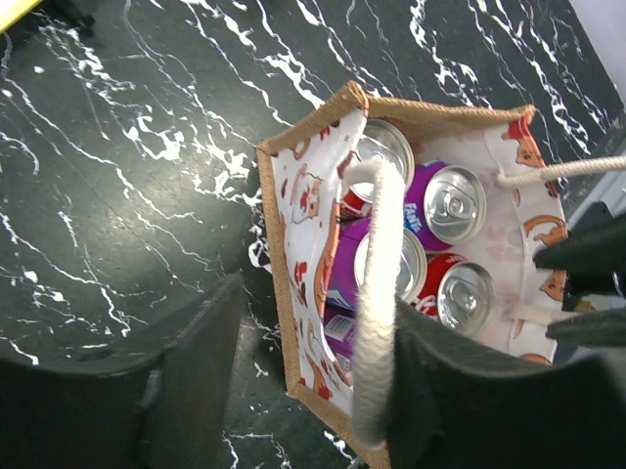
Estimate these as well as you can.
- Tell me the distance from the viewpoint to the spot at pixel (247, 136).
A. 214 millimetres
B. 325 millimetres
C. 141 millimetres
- B. 325 millimetres
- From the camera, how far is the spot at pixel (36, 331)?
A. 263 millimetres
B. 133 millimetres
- A. 263 millimetres
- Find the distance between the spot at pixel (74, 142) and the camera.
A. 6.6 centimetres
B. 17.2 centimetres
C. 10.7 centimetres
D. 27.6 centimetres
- D. 27.6 centimetres
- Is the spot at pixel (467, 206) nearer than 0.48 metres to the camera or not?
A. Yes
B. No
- A. Yes
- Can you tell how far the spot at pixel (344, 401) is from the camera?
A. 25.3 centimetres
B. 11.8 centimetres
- A. 25.3 centimetres
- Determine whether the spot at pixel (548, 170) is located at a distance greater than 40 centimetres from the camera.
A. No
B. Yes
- A. No
